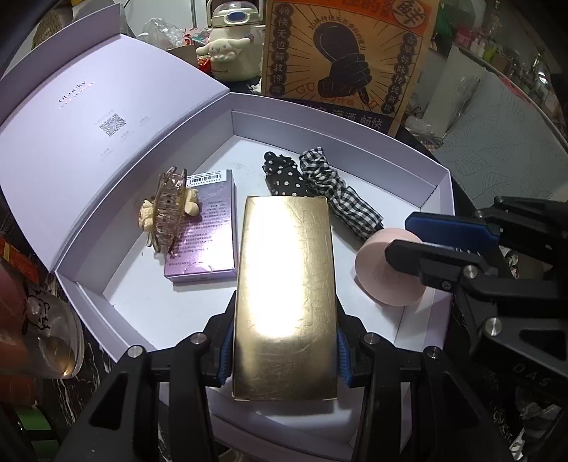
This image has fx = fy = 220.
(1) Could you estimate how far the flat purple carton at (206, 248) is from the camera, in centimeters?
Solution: 14 cm
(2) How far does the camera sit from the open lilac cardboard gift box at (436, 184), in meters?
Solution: 0.15 m
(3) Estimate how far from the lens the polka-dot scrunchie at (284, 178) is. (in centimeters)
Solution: 16 cm
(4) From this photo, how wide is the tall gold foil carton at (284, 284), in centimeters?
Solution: 4 cm
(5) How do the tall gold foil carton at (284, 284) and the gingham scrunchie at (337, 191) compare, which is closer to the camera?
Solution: the tall gold foil carton
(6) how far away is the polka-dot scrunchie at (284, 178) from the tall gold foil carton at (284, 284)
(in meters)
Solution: 0.09 m
